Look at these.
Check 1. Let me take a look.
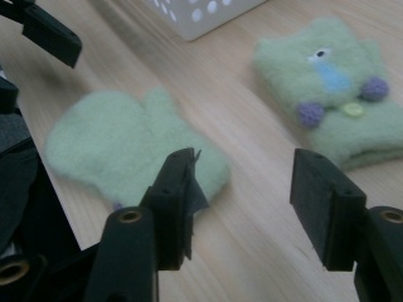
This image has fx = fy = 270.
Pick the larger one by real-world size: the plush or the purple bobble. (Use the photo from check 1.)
The plush

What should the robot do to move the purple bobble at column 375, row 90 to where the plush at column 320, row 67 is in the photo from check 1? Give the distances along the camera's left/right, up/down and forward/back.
0.029 meters left / 0.017 meters up / 0.011 meters forward

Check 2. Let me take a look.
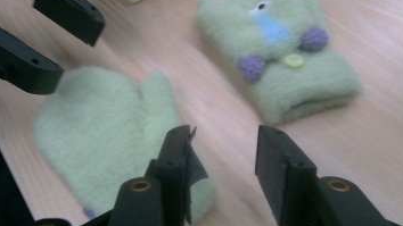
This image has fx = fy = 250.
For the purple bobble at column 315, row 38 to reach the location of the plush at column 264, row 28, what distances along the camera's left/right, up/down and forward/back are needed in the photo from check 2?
0.030 meters left / 0.007 meters up / 0.004 meters forward

